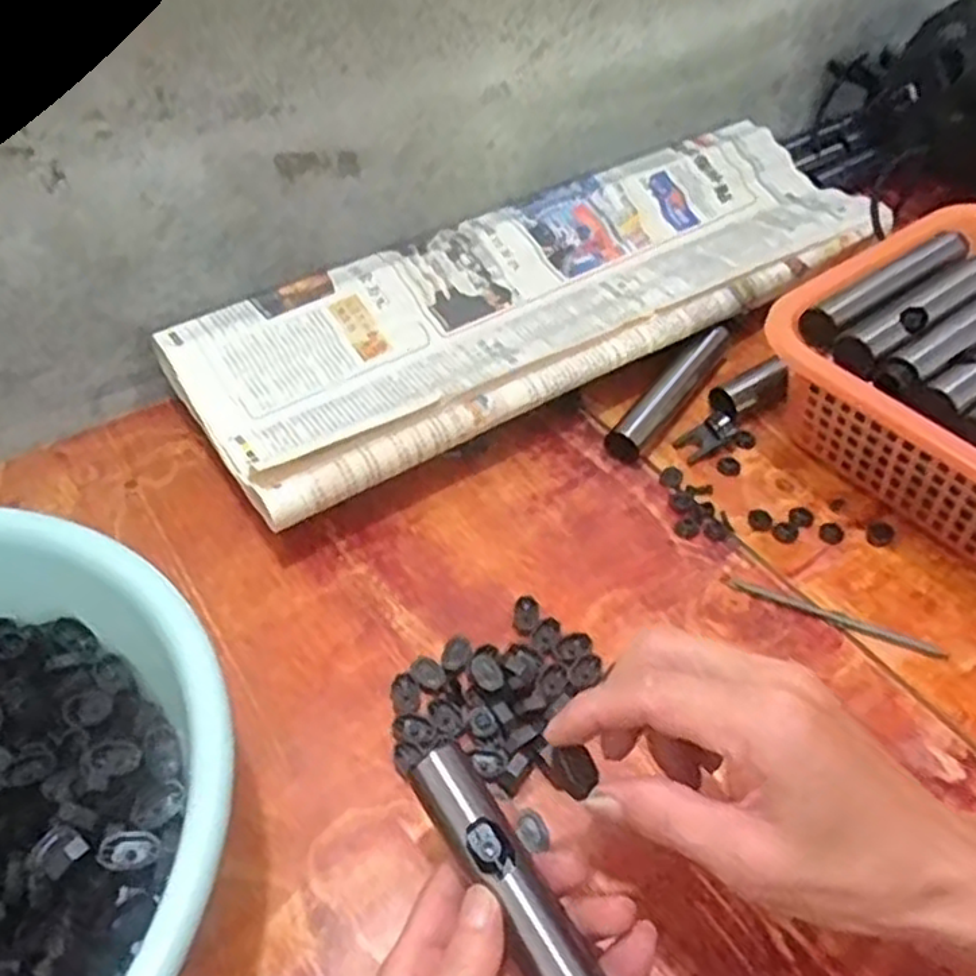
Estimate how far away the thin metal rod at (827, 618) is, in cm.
47.5
